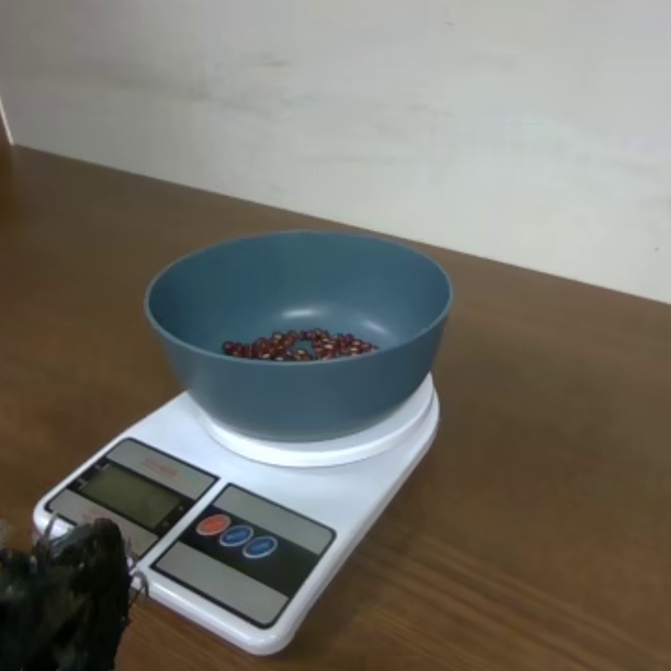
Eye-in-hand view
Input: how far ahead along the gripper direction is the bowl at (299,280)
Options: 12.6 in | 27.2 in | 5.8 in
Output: 12.6 in
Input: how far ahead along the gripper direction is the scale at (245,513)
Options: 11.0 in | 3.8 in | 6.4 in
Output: 6.4 in
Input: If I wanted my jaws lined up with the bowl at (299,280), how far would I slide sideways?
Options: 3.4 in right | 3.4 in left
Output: 3.4 in left
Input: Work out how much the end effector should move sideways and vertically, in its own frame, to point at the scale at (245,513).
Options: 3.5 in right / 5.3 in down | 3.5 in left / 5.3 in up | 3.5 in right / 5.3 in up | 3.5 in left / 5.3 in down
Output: 3.5 in left / 5.3 in down
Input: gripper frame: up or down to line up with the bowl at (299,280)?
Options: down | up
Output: down
